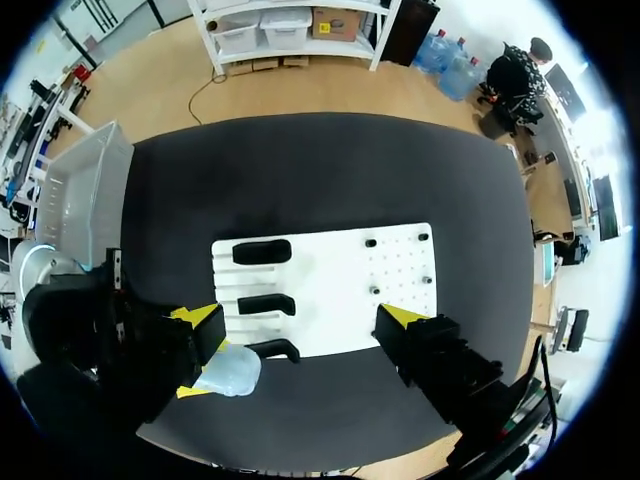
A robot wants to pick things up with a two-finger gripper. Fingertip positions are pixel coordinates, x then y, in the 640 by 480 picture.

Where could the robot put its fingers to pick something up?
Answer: [[262, 233], [265, 273]]

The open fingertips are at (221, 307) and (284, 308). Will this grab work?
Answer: No

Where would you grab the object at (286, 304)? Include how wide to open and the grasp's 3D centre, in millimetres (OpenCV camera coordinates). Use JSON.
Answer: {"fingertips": [[266, 285], [269, 319]], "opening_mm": 41, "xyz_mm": [-46, 80, 235]}

